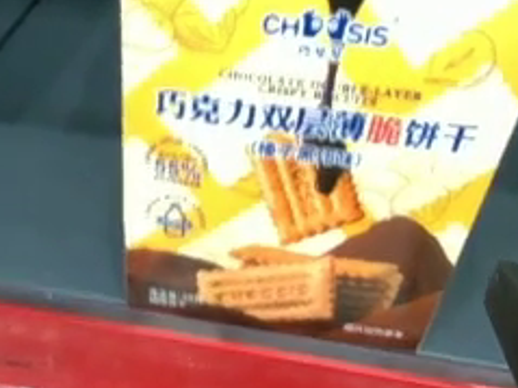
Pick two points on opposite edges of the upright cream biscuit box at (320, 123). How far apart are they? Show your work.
Real span ≈ 11.0 cm
Edge pixels: (122, 102), (507, 144)
Apparent span = √((507 − 122)² + (144 − 102)²) = 387 px
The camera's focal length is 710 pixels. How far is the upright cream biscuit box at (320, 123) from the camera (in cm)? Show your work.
Depth = focal length × real span ÷ apparent span = 710 × 11.0 ÷ 387 = 20.2 cm
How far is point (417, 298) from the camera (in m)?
0.244
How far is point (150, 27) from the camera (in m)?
0.190
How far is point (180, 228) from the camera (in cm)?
23.7
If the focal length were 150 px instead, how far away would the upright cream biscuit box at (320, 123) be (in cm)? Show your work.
Depth = focal length × real span ÷ apparent span = 150 × 11.0 ÷ 387 = 4.3 cm
